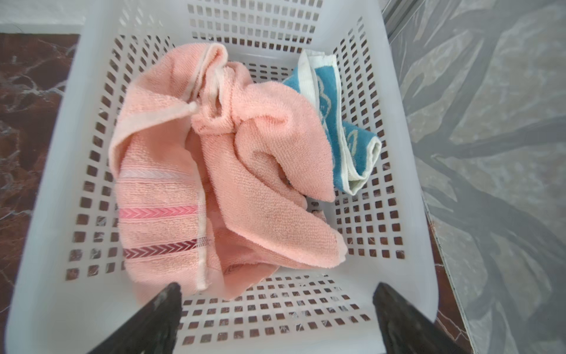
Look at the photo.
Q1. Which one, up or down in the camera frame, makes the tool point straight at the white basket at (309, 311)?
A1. Down

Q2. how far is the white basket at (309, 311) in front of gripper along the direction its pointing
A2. 34 mm

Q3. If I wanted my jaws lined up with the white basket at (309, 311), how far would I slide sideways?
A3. Right 28 mm

